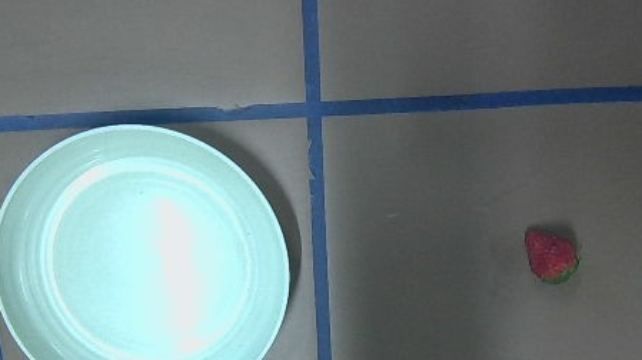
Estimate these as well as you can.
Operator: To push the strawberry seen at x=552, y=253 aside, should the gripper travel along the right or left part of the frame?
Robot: right
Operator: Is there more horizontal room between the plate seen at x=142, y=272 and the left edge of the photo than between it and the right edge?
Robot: no
